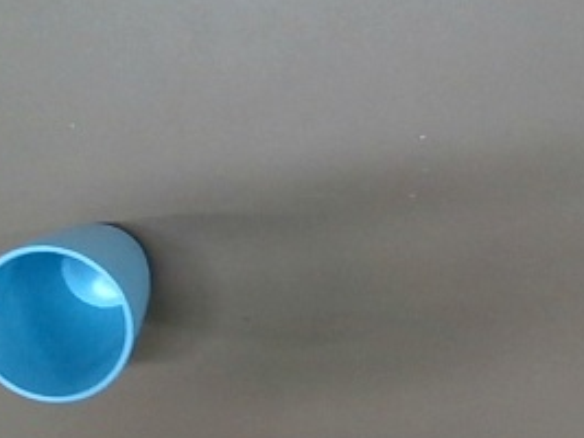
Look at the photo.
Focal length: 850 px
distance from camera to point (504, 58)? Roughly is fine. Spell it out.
nineteen inches
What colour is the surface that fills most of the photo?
The surface is a brownish grey.
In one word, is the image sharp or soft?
Soft
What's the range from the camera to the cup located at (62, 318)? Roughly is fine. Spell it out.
nineteen inches
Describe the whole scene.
A blue cup sits at the left edge of the view, with its open rim partly cut off by the frame. The rest of the photo is a plain grey surface with a few tiny specks and a broad soft shadow stretching to the right of the cup.
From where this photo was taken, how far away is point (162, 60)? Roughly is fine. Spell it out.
nineteen inches
